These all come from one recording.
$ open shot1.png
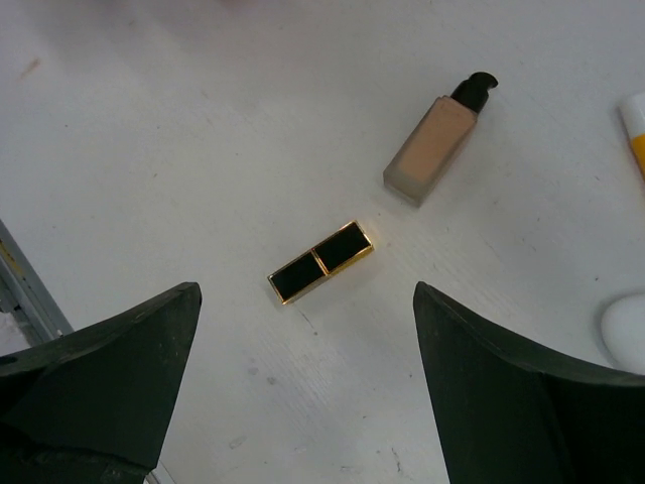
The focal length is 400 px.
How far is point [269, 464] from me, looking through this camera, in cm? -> 28.3cm.
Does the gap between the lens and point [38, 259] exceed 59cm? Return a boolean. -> False
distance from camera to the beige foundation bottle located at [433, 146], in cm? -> 25.9cm.
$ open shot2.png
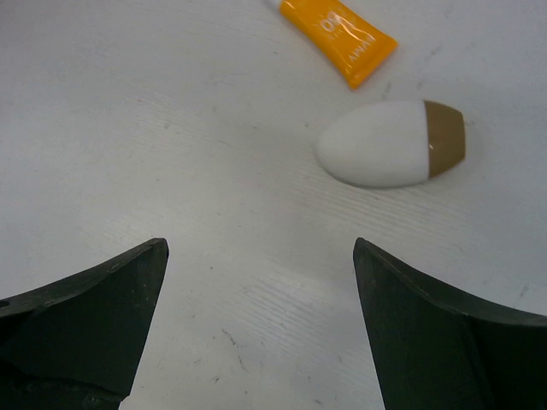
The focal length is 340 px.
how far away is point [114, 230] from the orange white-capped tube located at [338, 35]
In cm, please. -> 25.0cm.
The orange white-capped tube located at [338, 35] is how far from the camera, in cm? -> 24.8cm.
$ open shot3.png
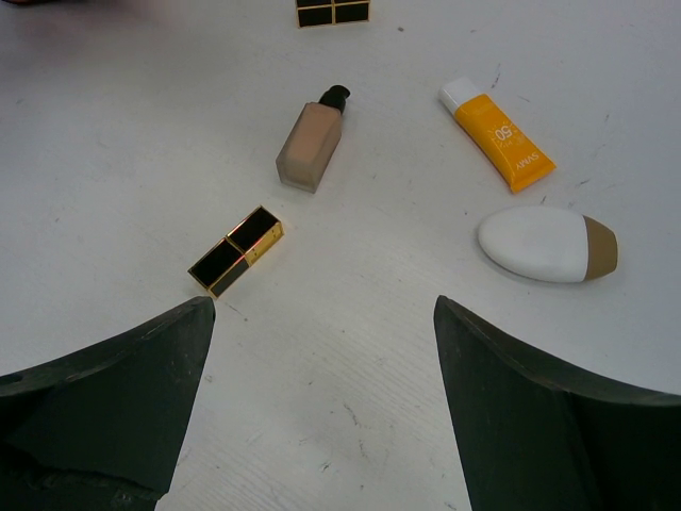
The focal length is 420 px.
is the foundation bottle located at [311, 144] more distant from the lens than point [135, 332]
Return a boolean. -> True
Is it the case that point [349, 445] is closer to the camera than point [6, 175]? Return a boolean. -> True
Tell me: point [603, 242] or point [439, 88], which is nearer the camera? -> Point [603, 242].
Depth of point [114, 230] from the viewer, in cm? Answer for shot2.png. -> 30.3cm.
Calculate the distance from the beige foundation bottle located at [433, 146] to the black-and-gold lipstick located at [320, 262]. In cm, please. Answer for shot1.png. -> 10.8cm.
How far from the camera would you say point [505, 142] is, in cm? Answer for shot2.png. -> 23.1cm.
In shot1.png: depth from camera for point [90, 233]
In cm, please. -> 33.1cm.
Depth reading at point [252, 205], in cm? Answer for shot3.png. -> 34.5cm.
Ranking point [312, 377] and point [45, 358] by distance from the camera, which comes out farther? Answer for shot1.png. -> Point [312, 377].
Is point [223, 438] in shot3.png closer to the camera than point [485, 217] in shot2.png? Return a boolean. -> False
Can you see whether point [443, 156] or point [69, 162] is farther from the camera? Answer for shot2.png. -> Point [69, 162].
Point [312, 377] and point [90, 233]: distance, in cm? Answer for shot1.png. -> 22.2cm.
